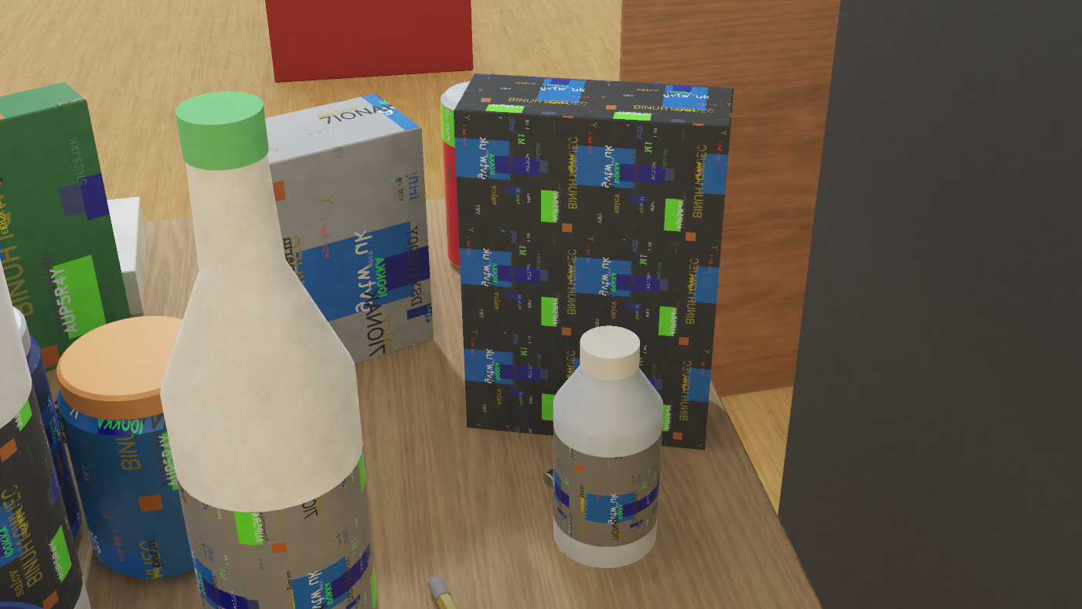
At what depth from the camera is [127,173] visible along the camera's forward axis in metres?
3.196

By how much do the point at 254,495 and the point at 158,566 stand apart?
20.6 centimetres

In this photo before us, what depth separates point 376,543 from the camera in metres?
0.693

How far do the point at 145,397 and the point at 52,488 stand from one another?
0.204 ft

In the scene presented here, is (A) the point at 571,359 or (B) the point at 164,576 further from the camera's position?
(A) the point at 571,359

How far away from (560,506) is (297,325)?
24.3cm

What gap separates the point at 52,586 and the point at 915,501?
643 mm

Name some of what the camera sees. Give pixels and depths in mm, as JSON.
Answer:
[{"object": "jar", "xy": [125, 445], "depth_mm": 617}]

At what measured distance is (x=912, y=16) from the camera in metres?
0.902

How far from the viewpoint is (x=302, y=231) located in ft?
2.537

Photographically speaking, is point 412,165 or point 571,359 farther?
point 412,165

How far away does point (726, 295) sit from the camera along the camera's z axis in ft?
7.361

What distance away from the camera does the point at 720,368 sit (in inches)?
91.53

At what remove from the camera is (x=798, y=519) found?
49.14 inches

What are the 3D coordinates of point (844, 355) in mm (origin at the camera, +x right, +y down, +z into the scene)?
(261, 43, 1089)

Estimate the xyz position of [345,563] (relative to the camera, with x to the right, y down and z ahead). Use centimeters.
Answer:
(-8.1, 10.7, 52.3)

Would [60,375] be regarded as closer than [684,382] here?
Yes

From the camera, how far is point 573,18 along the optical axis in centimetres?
419.7
